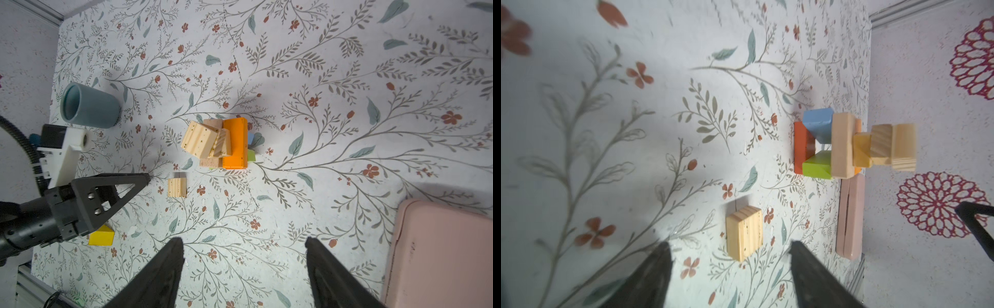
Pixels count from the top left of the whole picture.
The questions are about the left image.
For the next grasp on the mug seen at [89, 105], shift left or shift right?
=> I'm going with left.
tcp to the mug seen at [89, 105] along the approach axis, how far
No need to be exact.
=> Still 11 inches.
